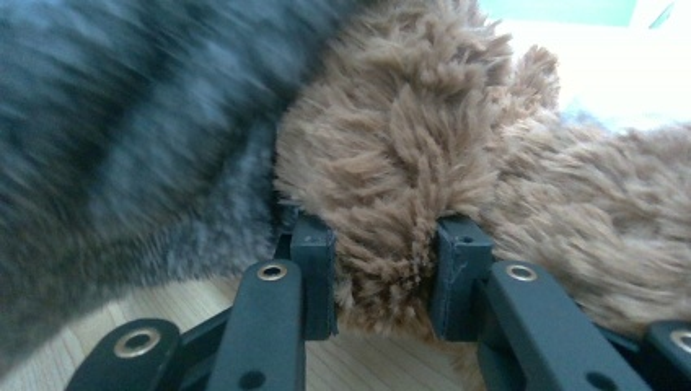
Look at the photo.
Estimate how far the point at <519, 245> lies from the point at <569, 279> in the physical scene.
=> 0.013 m
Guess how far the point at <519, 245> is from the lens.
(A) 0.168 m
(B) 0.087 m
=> (B) 0.087 m
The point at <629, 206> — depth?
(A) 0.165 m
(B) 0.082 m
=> (B) 0.082 m
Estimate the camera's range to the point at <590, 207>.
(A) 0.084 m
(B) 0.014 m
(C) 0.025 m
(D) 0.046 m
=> (A) 0.084 m
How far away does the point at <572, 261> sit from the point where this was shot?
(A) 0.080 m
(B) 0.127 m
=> (A) 0.080 m
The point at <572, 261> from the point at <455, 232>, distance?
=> 0.028 m
